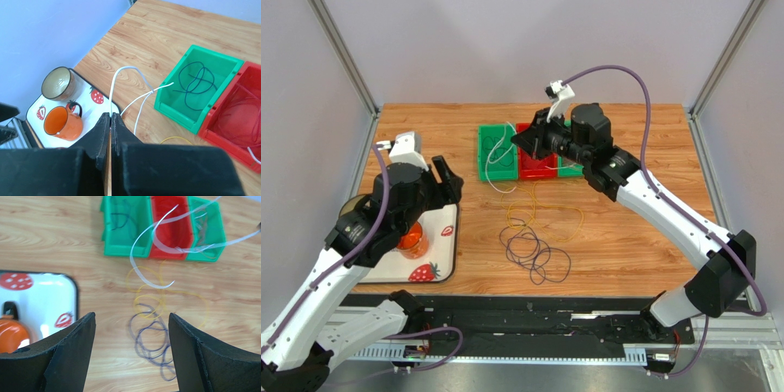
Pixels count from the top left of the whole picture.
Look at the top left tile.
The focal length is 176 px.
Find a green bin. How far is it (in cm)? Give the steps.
Pixel: (175, 112)
Edges: (172, 119), (216, 52)
Size in the image = sqrt((216 - 172)**2 + (119 - 52)**2) = 80 px
Physical size ~ 18.4 cm
Distance = focal length * physical size / size in the image = 176 * 18.4 / 80 = 40.5 cm
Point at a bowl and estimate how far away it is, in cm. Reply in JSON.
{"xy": [56, 83], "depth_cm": 65.8}
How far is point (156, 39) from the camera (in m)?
0.59
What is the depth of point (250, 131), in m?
0.37
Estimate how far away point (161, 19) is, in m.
0.62
